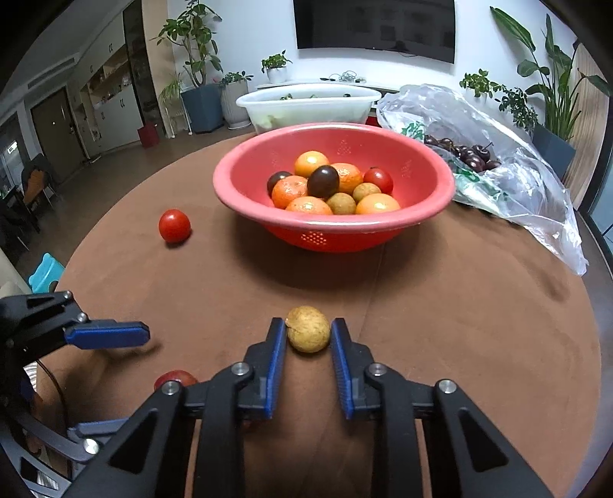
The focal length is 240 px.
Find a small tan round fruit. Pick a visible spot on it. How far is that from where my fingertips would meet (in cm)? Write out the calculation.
Where the fingertips would meet: at (309, 330), depth ≈ 12.9 cm
Small tan round fruit: at (308, 334), depth ≈ 11.9 cm
Forward = object depth − fingertip depth = 11.9 − 12.9 = -1.0 cm
Right of the fingertips ≈ 0.0 cm
Down from the fingertips ≈ -0.1 cm
Distance = √(forward² + right² + down²) = √((-1.0)² + 0.0² + (-0.1)²) = 1.0 cm
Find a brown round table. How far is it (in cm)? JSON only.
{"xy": [460, 326], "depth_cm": 13.2}
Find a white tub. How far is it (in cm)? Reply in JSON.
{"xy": [307, 105], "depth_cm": 24.2}
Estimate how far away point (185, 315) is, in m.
0.151
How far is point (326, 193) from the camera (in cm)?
18.2
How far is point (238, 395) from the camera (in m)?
0.068
